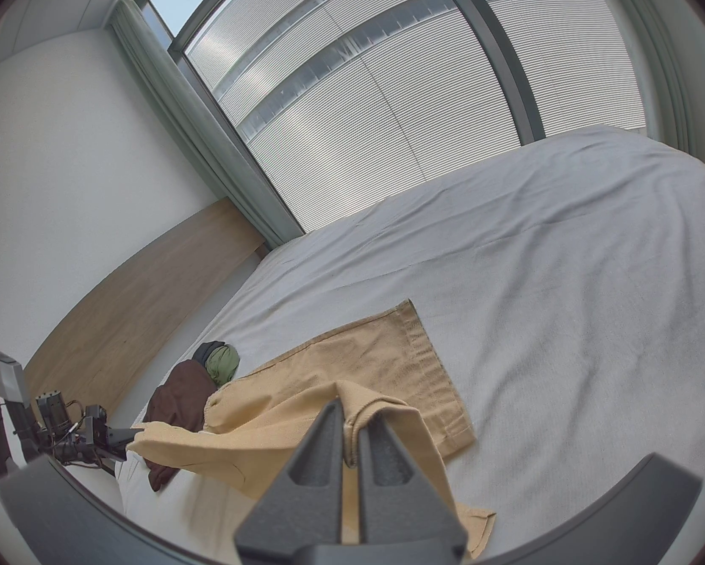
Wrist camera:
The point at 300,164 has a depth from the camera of 113 cm.
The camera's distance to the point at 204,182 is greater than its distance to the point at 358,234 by 39 cm.
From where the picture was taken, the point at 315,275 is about 68 cm away.
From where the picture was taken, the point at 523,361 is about 19 cm away.
